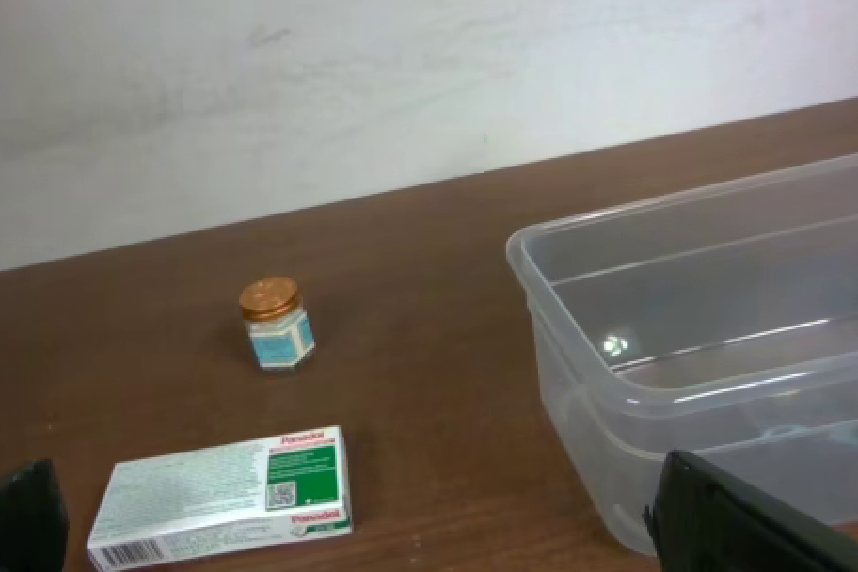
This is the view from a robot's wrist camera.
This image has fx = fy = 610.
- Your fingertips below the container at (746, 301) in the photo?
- Yes.
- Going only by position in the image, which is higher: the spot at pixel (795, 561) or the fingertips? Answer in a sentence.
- In the image, the fingertips appear higher than the spot at pixel (795, 561).
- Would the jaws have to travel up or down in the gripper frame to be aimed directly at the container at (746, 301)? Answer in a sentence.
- To aim directly at the container at (746, 301), the end effector must shift, in its own frame, down.
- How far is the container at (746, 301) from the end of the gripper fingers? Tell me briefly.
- Distance from the fingertips to the container at (746, 301): 12.0 in.
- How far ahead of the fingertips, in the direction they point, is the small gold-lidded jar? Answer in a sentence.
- The small gold-lidded jar lies ahead of the gripper tips, along the gripper axis, by 10.5 in.
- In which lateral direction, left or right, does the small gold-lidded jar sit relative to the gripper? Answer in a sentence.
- To bring the tool in line with the small gold-lidded jar, nudge it left.
